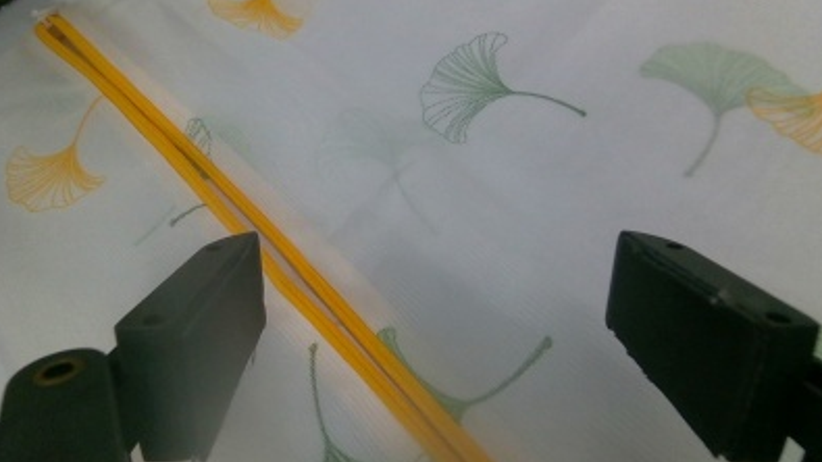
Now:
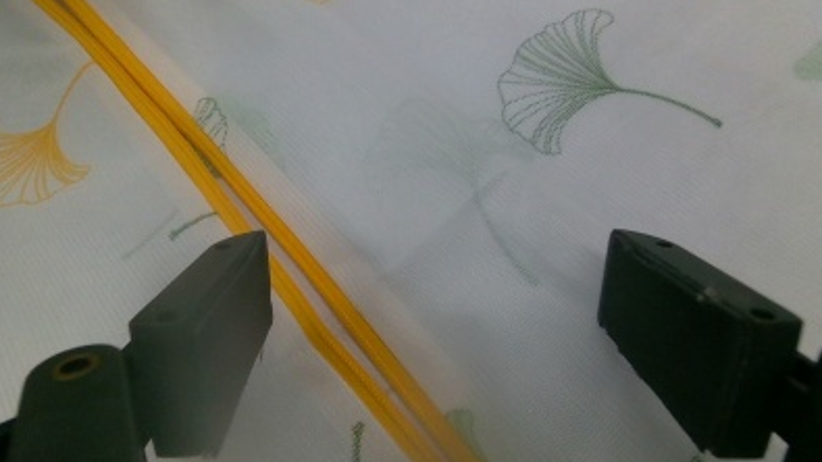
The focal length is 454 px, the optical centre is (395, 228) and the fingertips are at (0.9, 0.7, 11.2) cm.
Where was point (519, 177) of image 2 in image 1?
[434, 162]
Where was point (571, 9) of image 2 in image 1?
[476, 33]
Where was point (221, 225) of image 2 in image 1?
[210, 214]
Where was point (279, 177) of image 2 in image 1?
[253, 175]
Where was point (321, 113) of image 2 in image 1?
[283, 124]
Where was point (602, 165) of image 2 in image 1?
[497, 149]
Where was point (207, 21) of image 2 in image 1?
[192, 58]
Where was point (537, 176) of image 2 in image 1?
[446, 160]
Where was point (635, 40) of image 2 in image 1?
[524, 54]
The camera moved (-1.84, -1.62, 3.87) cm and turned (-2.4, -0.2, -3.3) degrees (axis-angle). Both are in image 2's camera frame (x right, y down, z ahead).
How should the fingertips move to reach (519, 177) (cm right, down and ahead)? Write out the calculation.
In image 1: (434, 162)
Lens distortion: small
Corrected for the turn = (434, 162) rotated by (2.4, 0.2, 3.3) degrees = (440, 145)
Parallax in x = 440 - 519 = -79 px
Pixels from centre = 440 - 395 = 45 px
Depth = (focal length * move right - pixels from centre * move ahead) / parallax = (454 * (-1.84) - 45 * 3.87) / (-79) = (-835.36 - 174.15) / (-79) = -1009.51 / (-79) = 12.8 cm
Right of the camera = (x - centre x) * depth / focal length = (519 - 395) * 12.8 / 454 = 3.5 cm
Down from the camera = (y - centre y) * depth / focal length = (177 - 228) * 12.8 / 454 = -1.4 cm
From the fingertips = (right, down, depth) - fingertips = (3.5, -1.4, 12.8) - (0.9, 0.7, 11.2) = (2.6, -2.1, 1.6) cm
Between the fingers? no
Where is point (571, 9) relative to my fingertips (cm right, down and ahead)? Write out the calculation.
In image 1: (476, 33)
Lens distortion: small
Corrected for the turn = (476, 33) rotated by (2.4, 0.2, 3.3) degrees = (491, 15)
Parallax in x = 491 - 571 = -80 px
Pixels from centre = 491 - 395 = 96 px
Depth = (focal length * move right - pixels from centre * move ahead) / parallax = (454 * (-1.84) - 96 * 3.87) / (-80) = (-835.36 - 371.52) / (-80) = -1206.88 / (-80) = 15.1 cm
Right of the camera = (x - centre x) * depth / focal length = (571 - 395) * 15.1 / 454 = 5.9 cm
Down from the camera = (y - centre y) * depth / focal length = (9 - 228) * 15.1 / 454 = -7.3 cm
From the fingertips = (right, down, depth) - fingertips = (5.9, -7.3, 15.1) - (0.9, 0.7, 11.2) = (5.0, -8.0, 3.9) cm
Between the fingers? no
